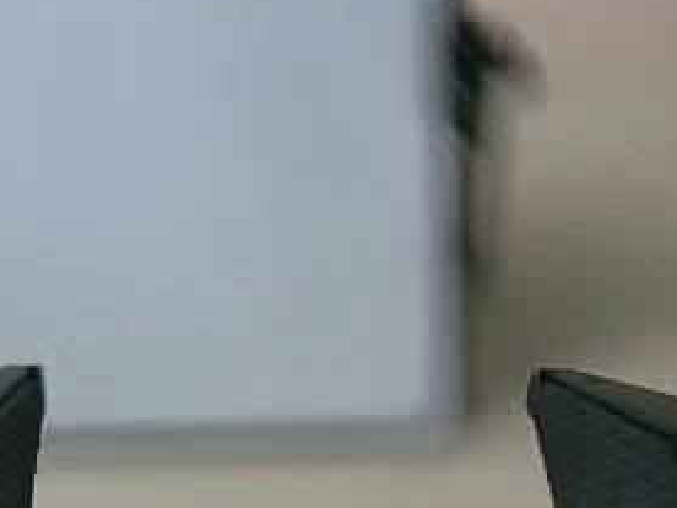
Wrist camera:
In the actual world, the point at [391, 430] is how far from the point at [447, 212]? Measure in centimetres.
Approx. 6 centimeters
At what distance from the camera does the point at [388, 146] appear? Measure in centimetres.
Approx. 23 centimeters
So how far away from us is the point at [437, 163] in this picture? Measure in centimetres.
Approx. 24 centimeters
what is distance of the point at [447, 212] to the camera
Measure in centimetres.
Approx. 24 centimeters
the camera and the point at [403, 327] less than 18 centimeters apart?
No
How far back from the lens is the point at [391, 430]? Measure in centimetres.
Approx. 25 centimeters
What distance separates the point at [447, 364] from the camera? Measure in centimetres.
Approx. 26 centimeters
